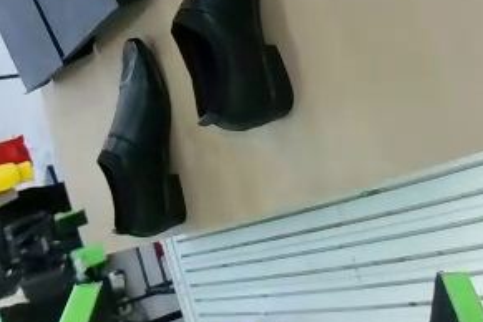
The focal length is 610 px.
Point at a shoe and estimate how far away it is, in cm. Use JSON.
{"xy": [241, 87], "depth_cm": 59.0}
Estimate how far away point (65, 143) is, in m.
1.158
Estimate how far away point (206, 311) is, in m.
1.114
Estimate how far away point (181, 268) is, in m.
1.166
